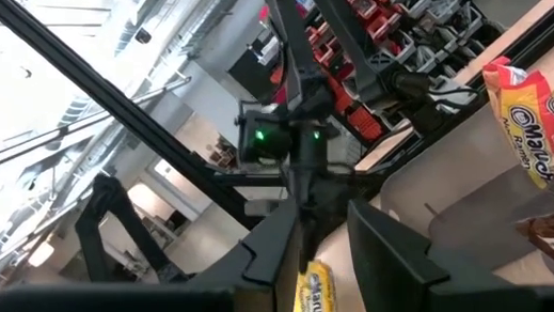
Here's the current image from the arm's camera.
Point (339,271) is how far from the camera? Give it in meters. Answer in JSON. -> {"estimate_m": 0.542}
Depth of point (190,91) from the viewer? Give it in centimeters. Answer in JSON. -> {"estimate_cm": 491.0}
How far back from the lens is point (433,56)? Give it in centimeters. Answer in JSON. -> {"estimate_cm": 198.7}
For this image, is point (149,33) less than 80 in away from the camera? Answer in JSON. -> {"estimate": false}
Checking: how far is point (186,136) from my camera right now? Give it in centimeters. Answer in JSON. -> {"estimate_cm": 496.7}
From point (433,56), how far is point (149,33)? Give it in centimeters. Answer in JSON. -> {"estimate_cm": 351.5}
